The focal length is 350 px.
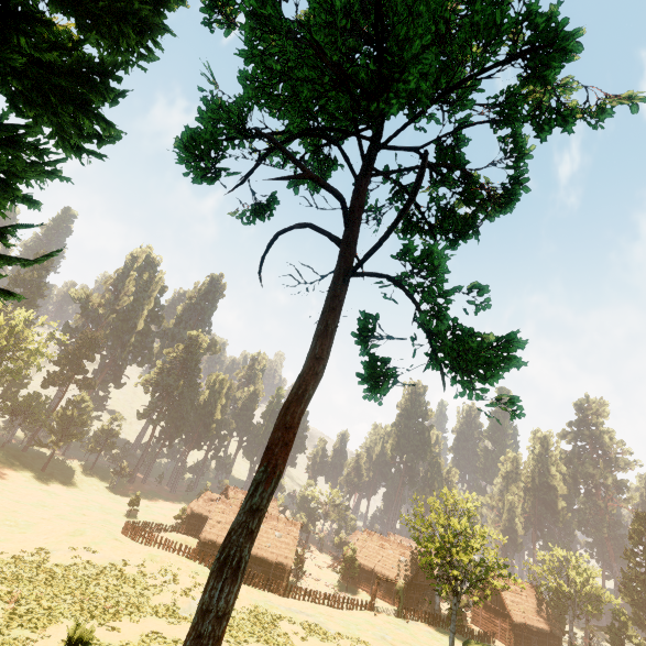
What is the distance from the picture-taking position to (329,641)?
27.7 m

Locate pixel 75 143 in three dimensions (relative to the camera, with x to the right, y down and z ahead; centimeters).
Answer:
(-821, -592, 1162)

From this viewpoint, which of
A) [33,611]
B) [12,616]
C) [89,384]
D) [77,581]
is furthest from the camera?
[89,384]

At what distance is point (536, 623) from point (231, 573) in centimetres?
6494

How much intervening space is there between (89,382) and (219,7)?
2872 inches

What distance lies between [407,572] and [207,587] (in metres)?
57.1

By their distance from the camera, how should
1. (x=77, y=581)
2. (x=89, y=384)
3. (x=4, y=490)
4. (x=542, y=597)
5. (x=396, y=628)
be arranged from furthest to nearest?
1. (x=89, y=384)
2. (x=542, y=597)
3. (x=4, y=490)
4. (x=396, y=628)
5. (x=77, y=581)

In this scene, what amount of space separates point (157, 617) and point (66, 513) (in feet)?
99.7

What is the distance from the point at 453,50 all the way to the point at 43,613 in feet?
102

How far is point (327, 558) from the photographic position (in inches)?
2831

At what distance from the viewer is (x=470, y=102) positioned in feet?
31.4

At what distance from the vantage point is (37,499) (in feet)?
151

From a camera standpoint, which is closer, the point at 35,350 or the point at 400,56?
the point at 400,56

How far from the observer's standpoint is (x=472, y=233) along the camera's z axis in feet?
46.0

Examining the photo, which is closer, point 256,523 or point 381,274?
point 256,523

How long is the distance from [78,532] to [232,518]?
20.1 metres

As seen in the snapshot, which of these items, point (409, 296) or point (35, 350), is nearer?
point (409, 296)

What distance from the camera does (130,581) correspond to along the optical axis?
1033 inches

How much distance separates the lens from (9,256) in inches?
417

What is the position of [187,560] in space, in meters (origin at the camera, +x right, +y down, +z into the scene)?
(-12.97, 22.77, 32.89)

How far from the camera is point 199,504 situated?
55550mm

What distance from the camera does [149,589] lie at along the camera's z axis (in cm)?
2584

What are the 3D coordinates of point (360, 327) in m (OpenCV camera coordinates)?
(1.13, 0.15, 10.74)
